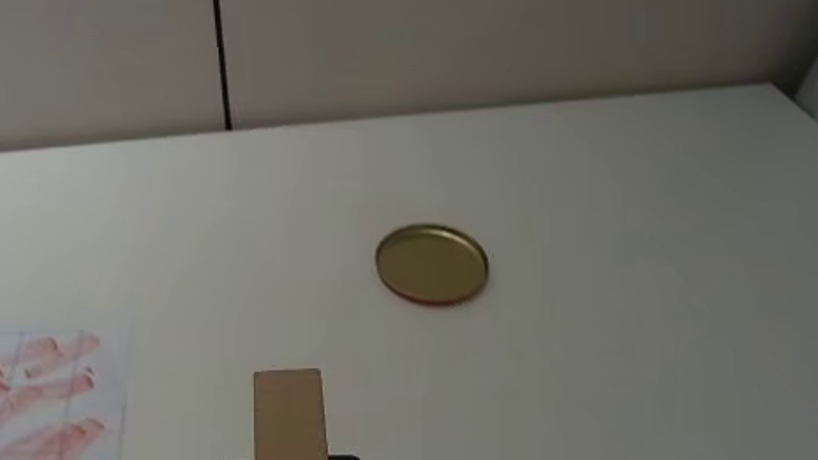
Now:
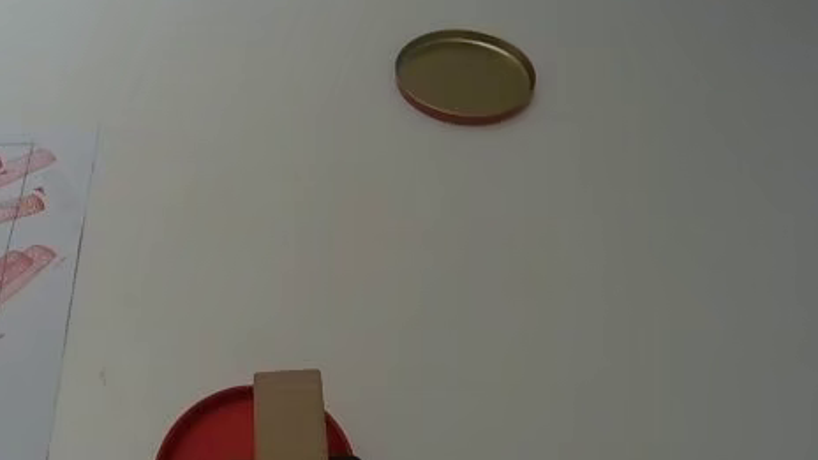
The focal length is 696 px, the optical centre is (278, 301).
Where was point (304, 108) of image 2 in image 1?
[302, 294]
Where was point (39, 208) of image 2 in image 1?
[89, 386]
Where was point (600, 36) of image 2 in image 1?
[541, 225]
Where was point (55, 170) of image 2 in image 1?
[100, 352]
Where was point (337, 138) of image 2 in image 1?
[329, 320]
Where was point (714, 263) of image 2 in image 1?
[637, 423]
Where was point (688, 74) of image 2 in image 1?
[614, 257]
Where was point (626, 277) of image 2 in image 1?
[566, 437]
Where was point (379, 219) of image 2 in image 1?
[365, 391]
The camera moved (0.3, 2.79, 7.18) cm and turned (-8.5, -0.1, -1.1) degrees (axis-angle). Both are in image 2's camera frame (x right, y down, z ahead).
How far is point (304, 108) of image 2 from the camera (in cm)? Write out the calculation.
Same point in image 1: (302, 294)
Lens distortion: small
With the camera's turn undone = (302, 294) rotated by (8.5, 0.1, 1.1) degrees = (305, 190)
Parallax in y = 190 - 108 = 82 px
Pixels from centre = 190 - 301 = -111 px
Depth = (focal length * move down - pixels from centre * move ahead) / parallax = (696 * 2.79 - (-111) * 7.18) / 82 = (1941.84 - (-796.98)) / 82 = 2738.82 / 82 = 33.4 cm
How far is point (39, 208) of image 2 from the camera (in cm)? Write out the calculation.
Same point in image 1: (89, 386)
Lens distortion: small
With the camera's turn undone = (89, 386) rotated by (8.5, 0.1, 1.1) degrees = (91, 279)
Parallax in y = 279 - 208 = 71 px
Pixels from centre = 279 - 301 = -22 px
Depth = (focal length * move down - pixels from centre * move ahead) / parallax = (696 * 2.79 - (-22) * 7.18) / 71 = (1941.84 - (-157.96)) / 71 = 2099.8 / 71 = 29.6 cm
